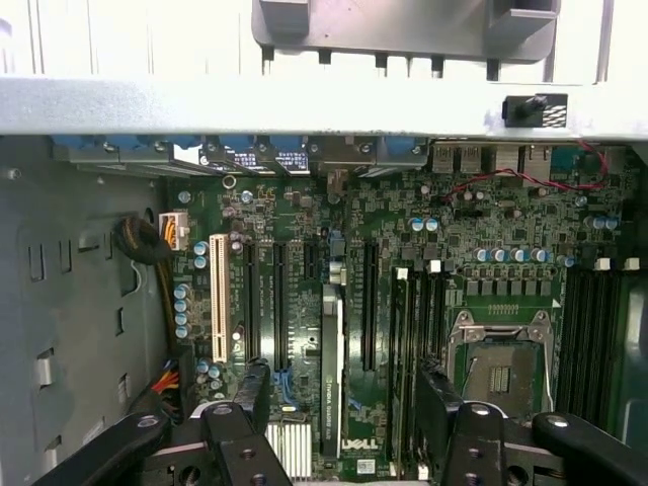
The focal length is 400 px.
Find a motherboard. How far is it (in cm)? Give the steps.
Location: (375, 275)
Endpoints: (183, 344), (611, 290)
Size in the image = √((611 - 183)² + (344 - 290)²) = 431 px
Real size ≈ 30.3 cm
Distance = focal length · real size / size in the image = 400 · 30.3 / 431 = 28.1 cm
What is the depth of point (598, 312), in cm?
27.9
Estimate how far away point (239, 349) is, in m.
0.278
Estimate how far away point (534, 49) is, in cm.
27.5
